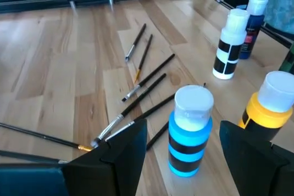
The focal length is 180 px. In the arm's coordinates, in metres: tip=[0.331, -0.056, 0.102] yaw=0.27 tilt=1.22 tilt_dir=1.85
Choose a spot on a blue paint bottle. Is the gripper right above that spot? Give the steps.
Blue paint bottle: pixel (191, 132)
Going straight down, the gripper lands at: (183, 194)
Offset right in the picture ≈ 0.006 m
Offset up in the picture ≈ 0.013 m
Picture right, in the arm's axes = (cos(yaw), sin(yaw)) = (cos(0.27), sin(0.27)) = (0.964, 0.267)
Picture up, in the arm's axes = (-sin(yaw), cos(yaw)) = (-0.267, 0.964)
Move = offset right × picture right + offset up × picture up = 0.006 × (0.964, 0.267) + 0.013 × (-0.267, 0.964) = (0.002, 0.014) m
New position = tip + move = (0.331, -0.056) + (0.002, 0.014) = (0.333, -0.042) m
Length of the move = √(0.002² + 0.014²) = 0.014 m
Lined up (within 0.02 m)? 0.014 < 0.02, so yes
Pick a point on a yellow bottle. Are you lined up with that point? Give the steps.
Yellow bottle: pixel (272, 107)
Going straight down, the gripper lands at: (183, 194)
Offset right in the picture ≈ 0.071 m
Offset up in the picture ≈ 0.030 m
Picture right, in the arm's axes = (cos(yaw), sin(yaw)) = (cos(0.27), sin(0.27)) = (0.964, 0.267)
Picture up, in the arm's axes = (-sin(yaw), cos(yaw)) = (-0.267, 0.964)
Move = offset right × picture right + offset up × picture up = 0.071 × (0.964, 0.267) + 0.030 × (-0.267, 0.964) = (0.060, 0.048) m
New position = tip + move = (0.331, -0.056) + (0.060, 0.048) = (0.391, -0.008) m
Length of the move = √(0.060² + 0.048²) = 0.077 m
Lined up (within 0.02 m)? 0.077 ≥ 0.02, so no
